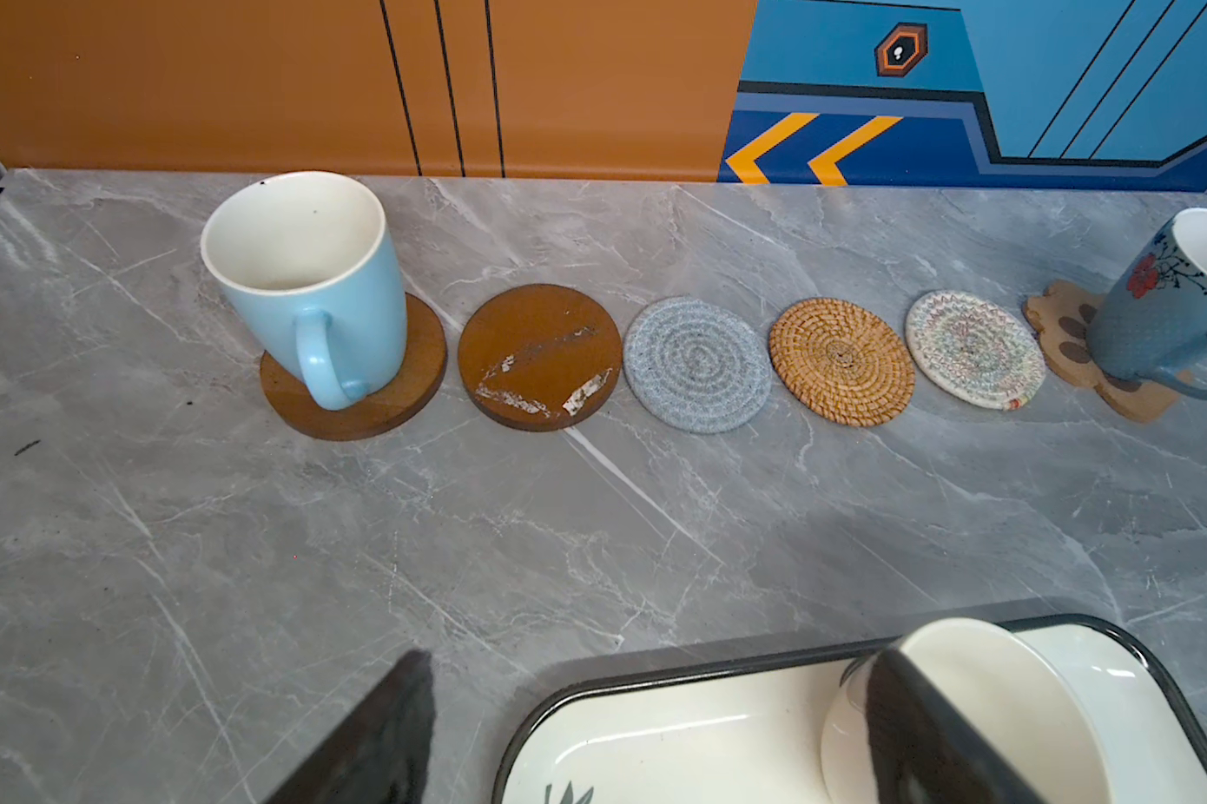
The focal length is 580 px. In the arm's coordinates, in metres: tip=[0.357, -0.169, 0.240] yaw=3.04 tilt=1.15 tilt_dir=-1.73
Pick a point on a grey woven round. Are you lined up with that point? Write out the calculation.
Grey woven round: pixel (694, 357)
Where the gripper would land, going straight down: (580, 800)
Gap right in the picture ≈ 0.061 m
Gap up in the picture ≈ 0.237 m
Picture right, in the arm's axes = (cos(yaw), sin(yaw)) = (cos(3.04), sin(3.04)) = (-0.995, 0.101)
Picture up, in the arm's axes = (-sin(yaw), cos(yaw)) = (-0.101, -0.995)
Move = gap right × picture right + gap up × picture up = 0.061 × (-0.995, 0.101) + 0.237 × (-0.101, -0.995) = (-0.085, -0.230) m
Target = tip + move = (0.357, -0.169) + (-0.085, -0.230) = (0.272, -0.399) m
Distance to move = √((-0.085)² + (-0.230)²) = 0.245 m
Lined up (within 0.02 m)? 0.245 ≥ 0.02, so no
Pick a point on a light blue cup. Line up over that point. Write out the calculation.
Light blue cup: pixel (294, 241)
Where the gripper would land, going straight down: (580, 800)
Gap right in the picture ≈ -0.179 m
Gap up in the picture ≈ 0.232 m
Picture right, in the arm's axes = (cos(yaw), sin(yaw)) = (cos(3.04), sin(3.04)) = (-0.995, 0.101)
Picture up, in the arm's axes = (-sin(yaw), cos(yaw)) = (-0.101, -0.995)
Move = gap right × picture right + gap up × picture up = -0.179 × (-0.995, 0.101) + 0.232 × (-0.101, -0.995) = (0.155, -0.249) m
Target = tip + move = (0.357, -0.169) + (0.155, -0.249) = (0.512, -0.418) m
Distance to move = √(0.155² + (-0.249)²) = 0.293 m
Lined up to begin with (within 0.02 m)? 0.293 ≥ 0.02, so no
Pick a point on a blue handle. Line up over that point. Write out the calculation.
Blue handle: pixel (335, 393)
Where the gripper would land, going straight down: (580, 800)
Gap right in the picture ≈ -0.129 m
Gap up in the picture ≈ 0.141 m
Picture right, in the arm's axes = (cos(yaw), sin(yaw)) = (cos(3.04), sin(3.04)) = (-0.995, 0.101)
Picture up, in the arm's axes = (-sin(yaw), cos(yaw)) = (-0.101, -0.995)
Move = gap right × picture right + gap up × picture up = -0.129 × (-0.995, 0.101) + 0.141 × (-0.101, -0.995) = (0.114, -0.153) m
Target = tip + move = (0.357, -0.169) + (0.114, -0.153) = (0.471, -0.322) m
Distance to move = √(0.114² + (-0.153)²) = 0.191 m
Lined up to begin with (within 0.02 m)? 0.191 ≥ 0.02, so no
